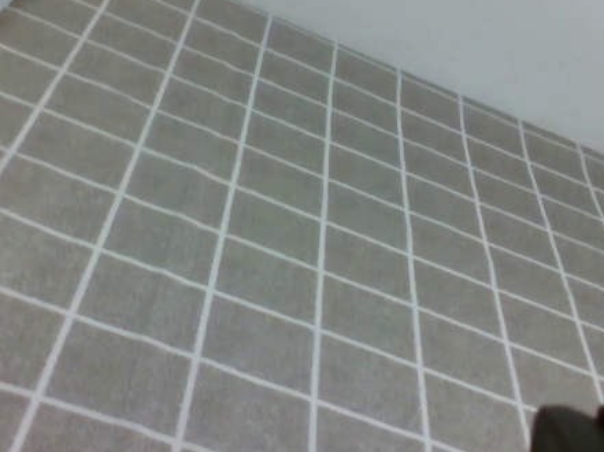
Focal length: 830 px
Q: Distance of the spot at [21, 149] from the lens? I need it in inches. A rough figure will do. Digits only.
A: 14
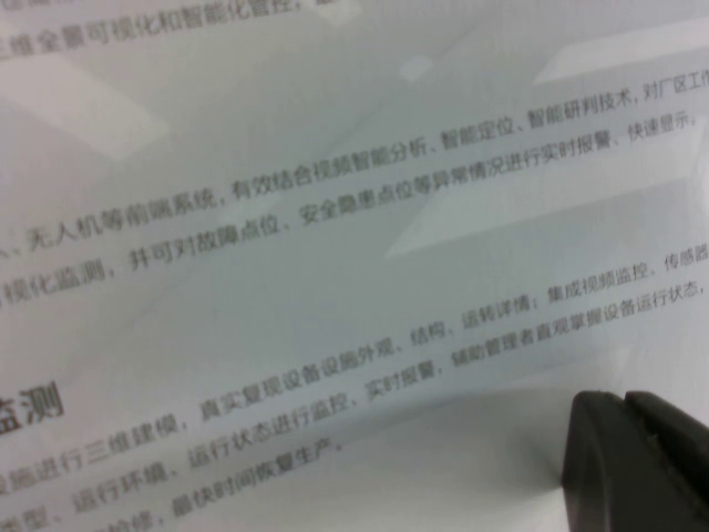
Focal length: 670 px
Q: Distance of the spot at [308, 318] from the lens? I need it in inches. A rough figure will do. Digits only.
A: 4
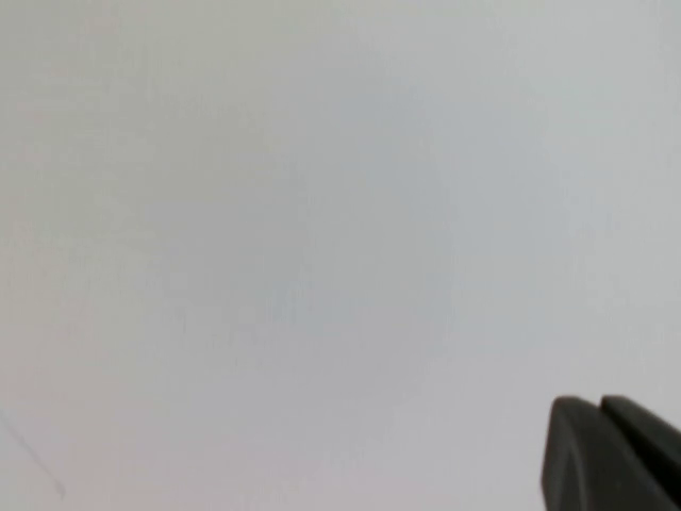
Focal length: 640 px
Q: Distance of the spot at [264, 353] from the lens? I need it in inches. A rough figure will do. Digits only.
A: 21
